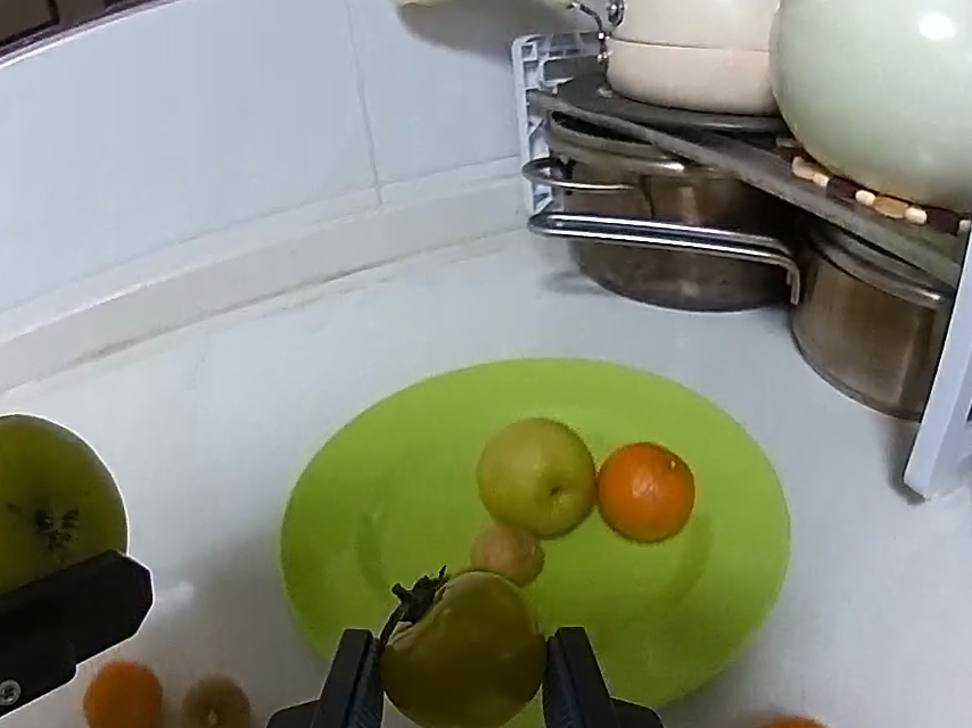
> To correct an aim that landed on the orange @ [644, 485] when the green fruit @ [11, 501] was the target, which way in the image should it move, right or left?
left
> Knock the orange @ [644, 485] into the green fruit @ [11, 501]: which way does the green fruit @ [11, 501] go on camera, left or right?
left
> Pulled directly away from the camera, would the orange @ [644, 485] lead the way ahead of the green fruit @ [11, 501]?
yes
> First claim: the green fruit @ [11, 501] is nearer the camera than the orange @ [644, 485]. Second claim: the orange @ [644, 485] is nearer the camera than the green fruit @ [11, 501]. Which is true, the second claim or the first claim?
the first claim
